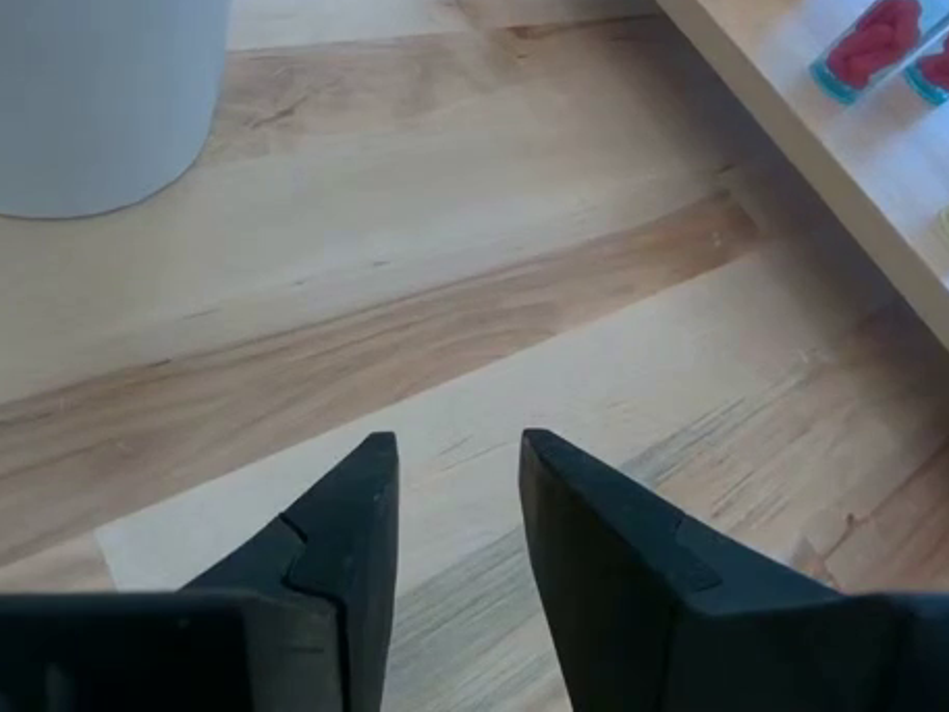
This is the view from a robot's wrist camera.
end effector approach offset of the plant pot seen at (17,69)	0.039 metres
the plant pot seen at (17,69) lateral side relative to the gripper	left
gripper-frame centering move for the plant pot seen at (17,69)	0.082 metres left, 0.061 metres up
